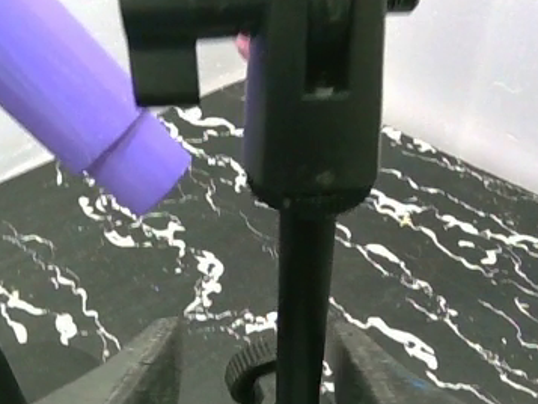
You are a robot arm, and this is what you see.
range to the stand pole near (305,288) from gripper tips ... 1.8 inches.
